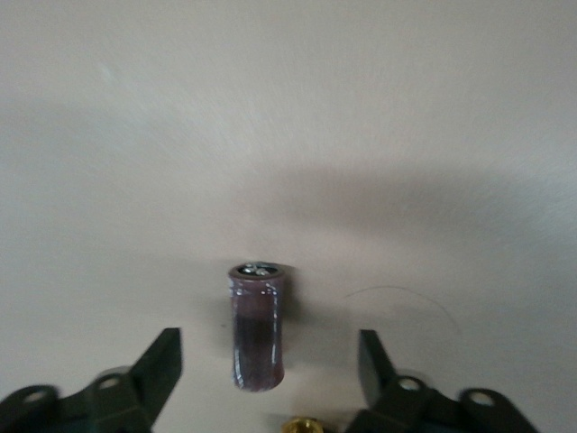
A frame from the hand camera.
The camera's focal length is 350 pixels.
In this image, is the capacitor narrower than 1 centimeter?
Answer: No
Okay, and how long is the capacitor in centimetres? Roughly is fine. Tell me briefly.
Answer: Maybe 7 centimeters.
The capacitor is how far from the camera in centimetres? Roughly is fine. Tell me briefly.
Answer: The camera is 18 centimeters from the capacitor.
